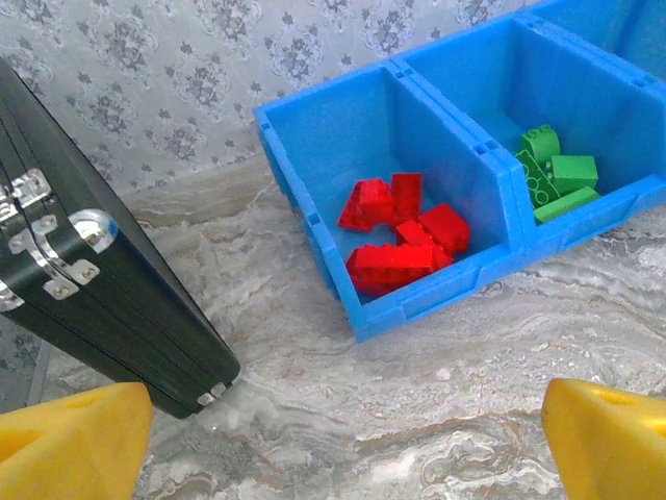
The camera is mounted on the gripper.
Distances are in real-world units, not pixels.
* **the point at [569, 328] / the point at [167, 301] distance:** 0.311 meters
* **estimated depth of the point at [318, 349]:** 0.363 meters
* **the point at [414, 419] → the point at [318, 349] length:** 0.100 meters
